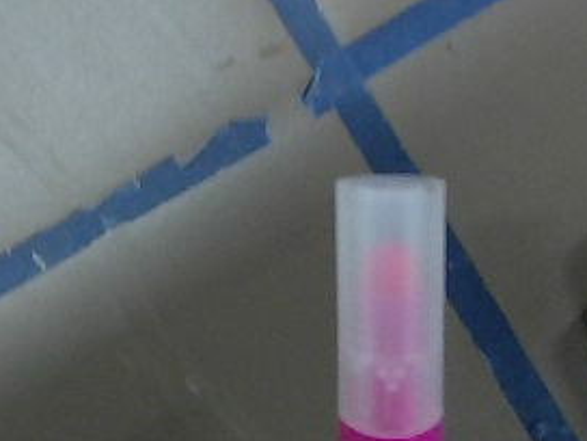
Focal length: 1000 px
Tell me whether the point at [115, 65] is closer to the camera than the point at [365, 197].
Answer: no
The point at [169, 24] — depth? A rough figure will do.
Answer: 25 centimeters
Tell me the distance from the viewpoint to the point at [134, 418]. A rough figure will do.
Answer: 27 centimeters
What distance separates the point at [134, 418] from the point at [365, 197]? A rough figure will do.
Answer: 14 centimeters
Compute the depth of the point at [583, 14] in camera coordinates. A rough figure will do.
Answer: 24 centimeters
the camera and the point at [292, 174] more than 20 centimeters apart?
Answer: yes
